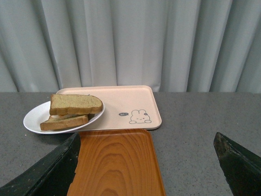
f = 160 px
(1) vertical distance from gripper axis to the wooden tray at (116, 163) (end-effector frame)?
Solution: 24.1cm down
(2) Along the approach vector, what's the offset from the TCP to the wooden tray at (116, 163)?
Solution: Approx. 17.1cm
(3) Lateral offset, tool tip to the wooden tray at (116, 163)?
Solution: 4.1cm to the left
